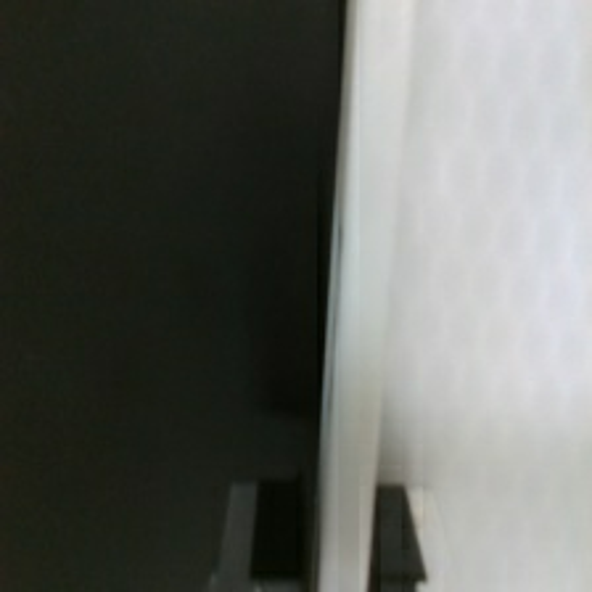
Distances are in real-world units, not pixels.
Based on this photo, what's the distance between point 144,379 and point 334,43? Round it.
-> 2 inches
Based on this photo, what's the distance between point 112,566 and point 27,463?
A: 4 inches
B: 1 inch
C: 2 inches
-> B
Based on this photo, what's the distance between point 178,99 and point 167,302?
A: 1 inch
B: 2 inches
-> A
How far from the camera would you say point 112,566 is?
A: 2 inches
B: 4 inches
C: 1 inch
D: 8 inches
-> B
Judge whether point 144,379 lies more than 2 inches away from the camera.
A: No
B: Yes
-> B
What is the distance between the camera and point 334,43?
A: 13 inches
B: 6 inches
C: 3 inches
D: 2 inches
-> C
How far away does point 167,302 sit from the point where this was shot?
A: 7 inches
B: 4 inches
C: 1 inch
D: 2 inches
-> B
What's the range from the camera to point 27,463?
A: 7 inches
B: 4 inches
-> B
